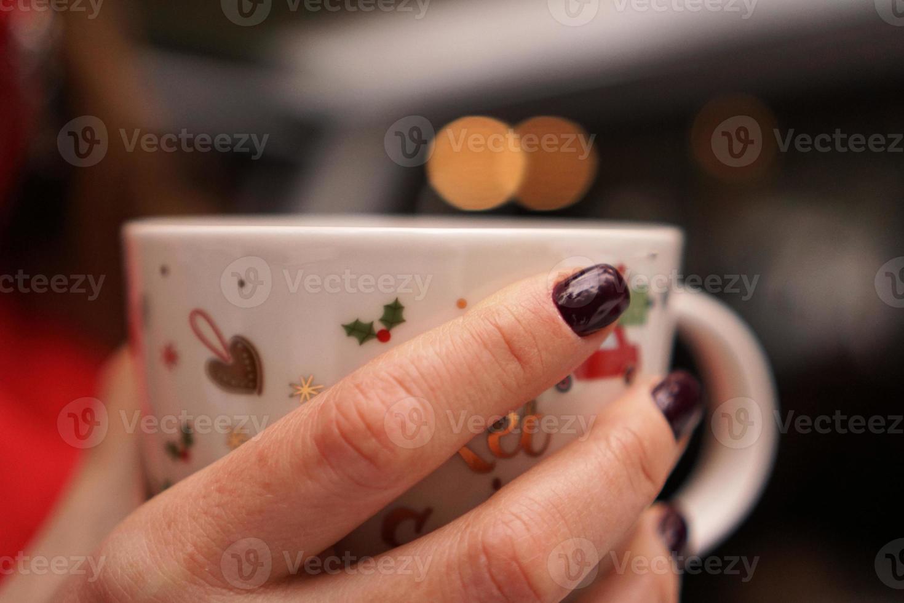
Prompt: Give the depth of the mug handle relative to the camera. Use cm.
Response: 17.3 cm.

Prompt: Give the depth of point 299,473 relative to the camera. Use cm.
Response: 11.0 cm.

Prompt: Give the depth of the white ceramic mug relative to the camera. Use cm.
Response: 11.1 cm.

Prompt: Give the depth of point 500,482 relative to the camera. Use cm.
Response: 12.1 cm.

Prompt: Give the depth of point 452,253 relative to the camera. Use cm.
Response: 11.1 cm.

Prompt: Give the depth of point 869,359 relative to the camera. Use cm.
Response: 20.3 cm.

